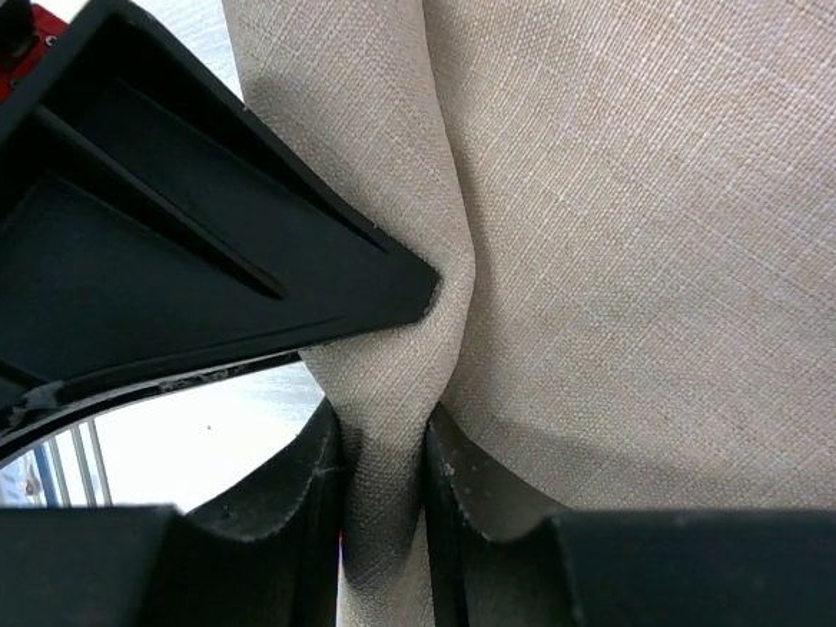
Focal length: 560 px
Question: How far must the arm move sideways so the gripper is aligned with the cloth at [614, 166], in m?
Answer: Right by 0.047 m

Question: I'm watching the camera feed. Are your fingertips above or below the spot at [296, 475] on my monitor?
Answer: Above

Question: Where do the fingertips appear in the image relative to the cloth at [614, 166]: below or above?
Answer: Below

